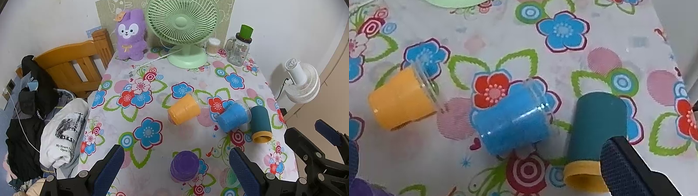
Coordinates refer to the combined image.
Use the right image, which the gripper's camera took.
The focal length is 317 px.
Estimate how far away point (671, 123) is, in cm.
36.2
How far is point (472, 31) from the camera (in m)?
0.515
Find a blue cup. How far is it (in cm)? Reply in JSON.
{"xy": [515, 119], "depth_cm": 33.3}
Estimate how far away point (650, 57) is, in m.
0.440
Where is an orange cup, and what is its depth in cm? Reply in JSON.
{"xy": [403, 98], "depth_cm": 37.0}
